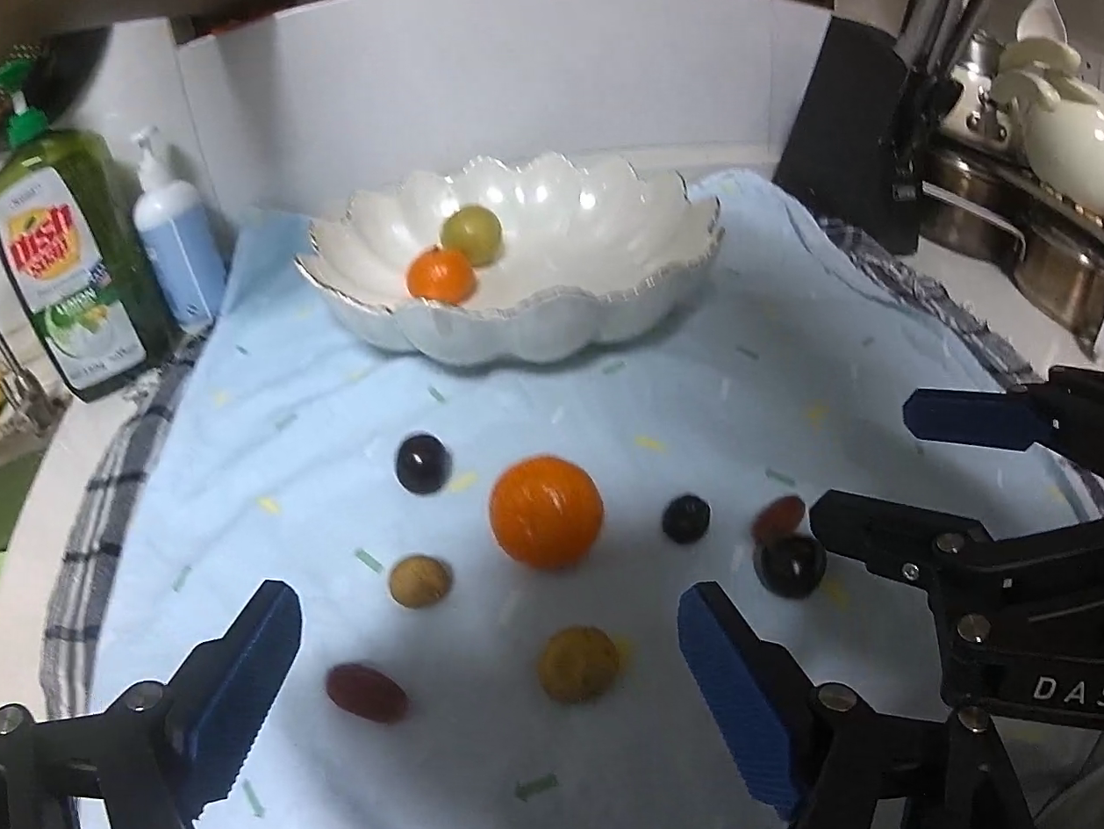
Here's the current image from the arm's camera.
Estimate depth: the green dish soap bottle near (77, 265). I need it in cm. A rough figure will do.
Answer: 30 cm.
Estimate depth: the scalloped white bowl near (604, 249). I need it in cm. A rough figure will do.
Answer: 40 cm.
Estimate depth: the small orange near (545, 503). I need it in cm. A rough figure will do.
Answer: 20 cm.
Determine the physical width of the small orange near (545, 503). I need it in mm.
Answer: 44 mm.
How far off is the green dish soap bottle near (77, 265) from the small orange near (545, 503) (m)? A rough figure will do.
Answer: 0.37 m.
